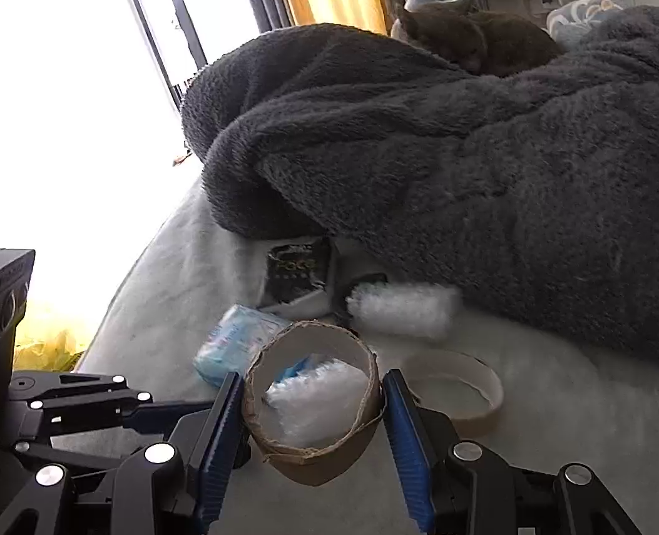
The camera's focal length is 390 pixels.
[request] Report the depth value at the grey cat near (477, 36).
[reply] 400 millimetres
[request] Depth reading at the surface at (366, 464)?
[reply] 169 millimetres
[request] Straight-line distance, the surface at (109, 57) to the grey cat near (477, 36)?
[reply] 1910 millimetres
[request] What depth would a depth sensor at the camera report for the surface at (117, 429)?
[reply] 205 millimetres
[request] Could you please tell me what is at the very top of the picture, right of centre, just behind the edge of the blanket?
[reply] It is a dark grey cat lying down.
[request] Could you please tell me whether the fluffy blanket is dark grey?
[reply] Yes, it is.
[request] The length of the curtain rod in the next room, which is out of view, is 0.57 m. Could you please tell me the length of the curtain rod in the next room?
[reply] 0.57 m
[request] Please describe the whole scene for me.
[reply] A gripper with two dark, blue-lined jaws is over a bed with a light grey cover, with a cardboard ring holding clear plastic between the jaws. Several small items, including a dark packet, a bluish packet, a roll of clear wrap and another ring, lie nearby. Behind them is a bunched-up dark fluffy blanket with a cat resting at the top, and bright light comes in from the left.
